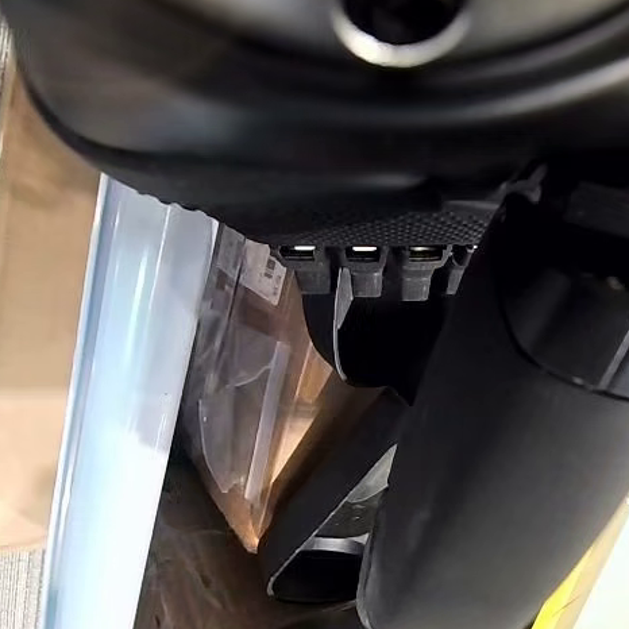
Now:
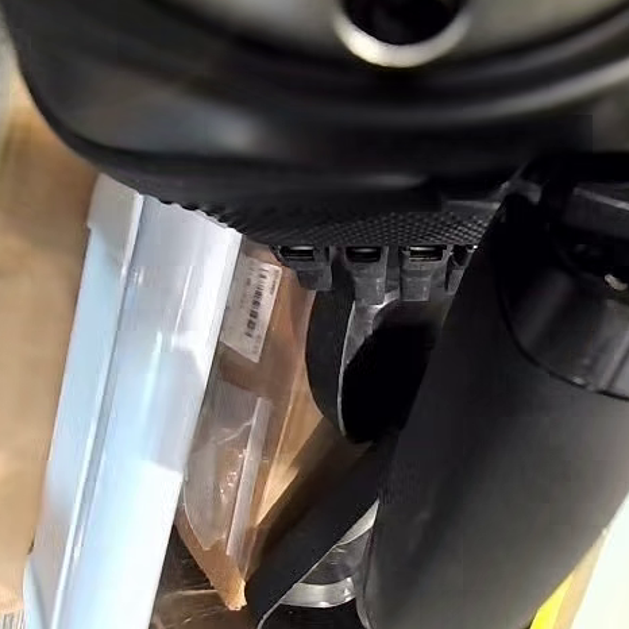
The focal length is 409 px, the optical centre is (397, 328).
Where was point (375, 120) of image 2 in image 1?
on the gripper
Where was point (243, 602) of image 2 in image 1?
[258, 550]
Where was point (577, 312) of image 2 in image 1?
on the gripper
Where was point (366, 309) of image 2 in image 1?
hidden
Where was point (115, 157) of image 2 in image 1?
on the gripper
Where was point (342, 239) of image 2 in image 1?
on the gripper
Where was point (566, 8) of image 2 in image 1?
on the gripper
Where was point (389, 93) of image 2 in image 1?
on the gripper
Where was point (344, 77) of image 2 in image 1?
on the gripper
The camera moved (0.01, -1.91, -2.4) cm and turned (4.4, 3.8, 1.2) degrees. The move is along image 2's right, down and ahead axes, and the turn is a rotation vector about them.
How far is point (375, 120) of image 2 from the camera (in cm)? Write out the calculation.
Match in image 1: it moves with the camera, so can't triangulate
Estimated depth ≈ 4.7 cm
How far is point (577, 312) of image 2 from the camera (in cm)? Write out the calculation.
Match in image 1: it moves with the camera, so can't triangulate
Estimated depth ≈ 5.4 cm
